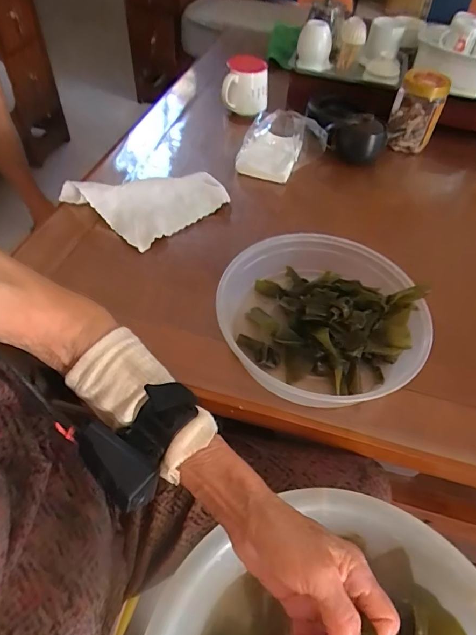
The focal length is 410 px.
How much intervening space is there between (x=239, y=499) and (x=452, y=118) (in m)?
0.897

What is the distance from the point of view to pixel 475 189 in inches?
31.75

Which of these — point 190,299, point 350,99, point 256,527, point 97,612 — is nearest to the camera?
point 256,527

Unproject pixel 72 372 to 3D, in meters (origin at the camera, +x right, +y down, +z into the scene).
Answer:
(-0.136, 0.045, 0.337)

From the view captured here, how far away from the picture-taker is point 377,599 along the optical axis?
0.263 meters

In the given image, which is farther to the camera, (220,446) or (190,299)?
(190,299)

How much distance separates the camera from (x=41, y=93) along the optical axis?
1.476 m

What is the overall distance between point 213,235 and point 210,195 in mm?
74

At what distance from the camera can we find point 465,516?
569 millimetres

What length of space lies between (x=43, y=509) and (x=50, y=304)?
16.6 cm

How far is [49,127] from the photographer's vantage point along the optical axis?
1581 mm

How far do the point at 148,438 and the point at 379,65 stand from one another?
0.881 meters

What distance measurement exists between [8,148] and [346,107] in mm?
895

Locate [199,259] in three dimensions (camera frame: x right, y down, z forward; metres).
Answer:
(-0.056, -0.085, 0.591)

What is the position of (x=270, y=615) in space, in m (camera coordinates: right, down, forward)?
(0.034, 0.309, 0.422)

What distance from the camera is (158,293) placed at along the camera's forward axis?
1.839ft

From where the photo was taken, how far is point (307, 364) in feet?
1.545

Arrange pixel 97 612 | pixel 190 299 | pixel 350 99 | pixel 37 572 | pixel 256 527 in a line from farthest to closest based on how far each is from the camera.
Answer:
1. pixel 350 99
2. pixel 190 299
3. pixel 97 612
4. pixel 37 572
5. pixel 256 527

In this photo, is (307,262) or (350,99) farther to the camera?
(350,99)

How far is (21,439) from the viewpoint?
33.9 centimetres

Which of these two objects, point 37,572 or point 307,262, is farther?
point 307,262

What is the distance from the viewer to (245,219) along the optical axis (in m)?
0.784

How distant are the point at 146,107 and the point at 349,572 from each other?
2.075m
